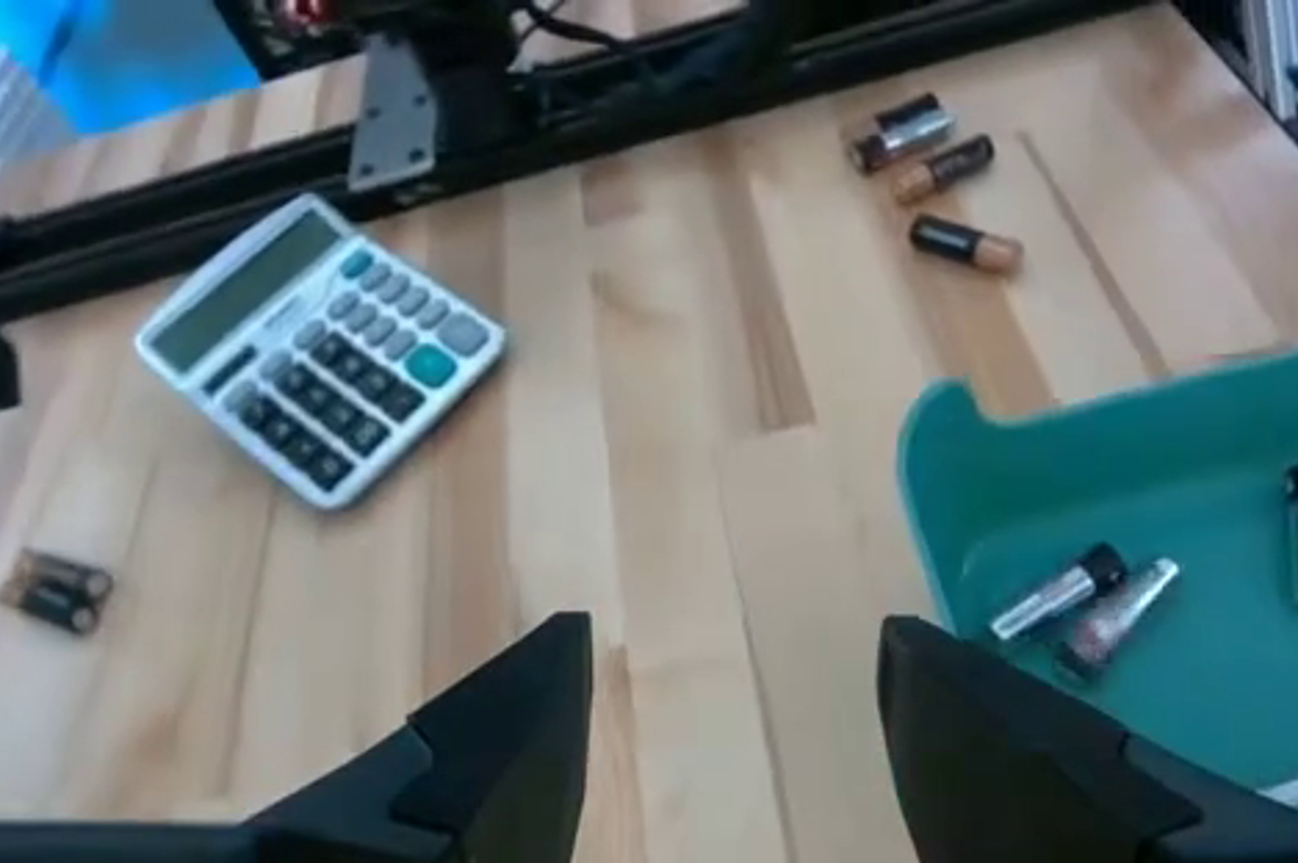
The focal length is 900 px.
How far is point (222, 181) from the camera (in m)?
0.551
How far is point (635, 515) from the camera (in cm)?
36.4
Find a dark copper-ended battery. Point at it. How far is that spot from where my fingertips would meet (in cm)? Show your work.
Where the fingertips would meet: at (745, 664), depth ~ 11.0 cm
Dark copper-ended battery: at (914, 125), depth ~ 43.4 cm
Forward = object depth - fingertip depth = 43.4 - 11.0 = 32.4 cm
Right of the fingertips ~ 11.3 cm
Down from the fingertips ~ -20.5 cm
Straight-line distance = sqrt(forward**2 + right**2 + down**2) = sqrt(32.4**2 + 11.3**2 + (-20.5)**2) = 40.0 cm
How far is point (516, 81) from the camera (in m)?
0.489
